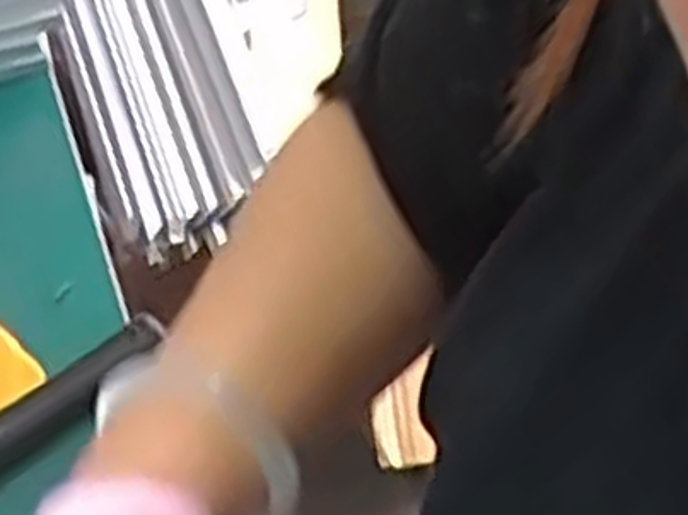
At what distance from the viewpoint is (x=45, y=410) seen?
1.886 ft

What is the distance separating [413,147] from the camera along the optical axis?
458 mm

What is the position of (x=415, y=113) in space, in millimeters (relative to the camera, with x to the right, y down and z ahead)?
(25, -49, 450)

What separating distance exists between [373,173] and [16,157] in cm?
29.5

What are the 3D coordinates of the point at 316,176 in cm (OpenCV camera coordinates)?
(-1.0, -3.1, 49.9)

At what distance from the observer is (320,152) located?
50.5cm

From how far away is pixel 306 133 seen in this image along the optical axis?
51.5 cm

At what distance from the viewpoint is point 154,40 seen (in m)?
0.924

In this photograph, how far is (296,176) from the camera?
0.503 m

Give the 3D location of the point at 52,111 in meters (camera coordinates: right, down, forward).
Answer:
(-0.160, -0.080, 0.721)

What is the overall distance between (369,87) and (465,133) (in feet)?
0.156

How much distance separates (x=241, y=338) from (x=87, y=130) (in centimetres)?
33.3

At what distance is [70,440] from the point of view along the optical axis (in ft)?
1.881

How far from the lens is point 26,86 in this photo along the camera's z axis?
0.710 m

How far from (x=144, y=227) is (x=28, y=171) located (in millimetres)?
117

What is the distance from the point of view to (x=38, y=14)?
680mm

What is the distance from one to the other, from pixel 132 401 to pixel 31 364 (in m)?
0.169

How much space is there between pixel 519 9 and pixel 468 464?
0.135m
